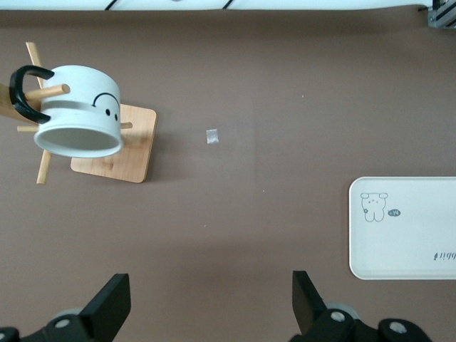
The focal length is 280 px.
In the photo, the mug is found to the left of the gripper.
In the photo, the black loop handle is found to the left of the gripper.
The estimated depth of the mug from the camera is 30 centimetres.
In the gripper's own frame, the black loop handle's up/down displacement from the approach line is 12 centimetres up.
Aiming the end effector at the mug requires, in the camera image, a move up.
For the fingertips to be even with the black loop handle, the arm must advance 12 centimetres.
